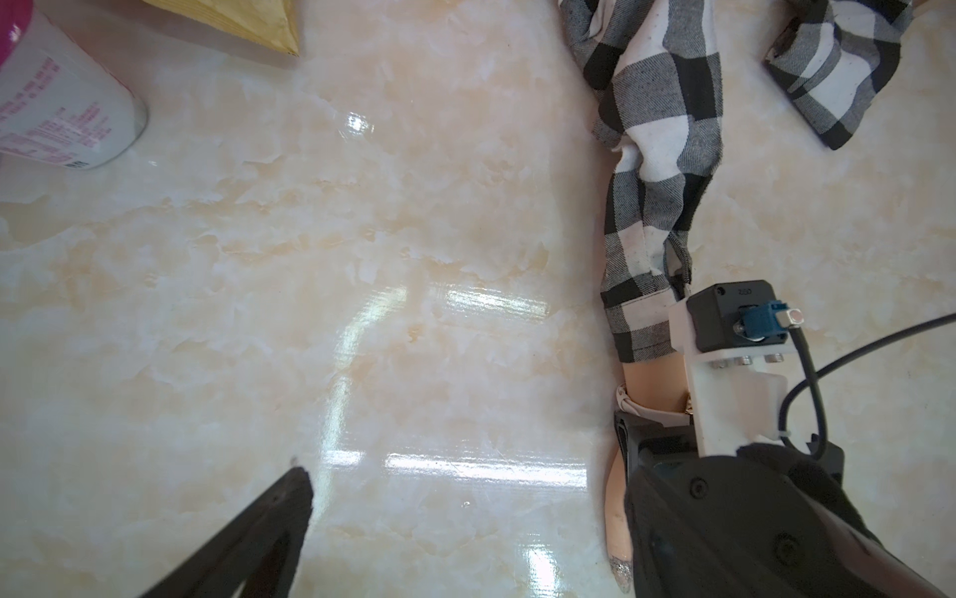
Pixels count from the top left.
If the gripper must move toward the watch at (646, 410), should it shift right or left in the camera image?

Right.

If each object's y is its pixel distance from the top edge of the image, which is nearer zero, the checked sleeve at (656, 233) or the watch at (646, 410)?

The checked sleeve.

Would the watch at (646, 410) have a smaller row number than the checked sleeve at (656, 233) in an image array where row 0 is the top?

No.

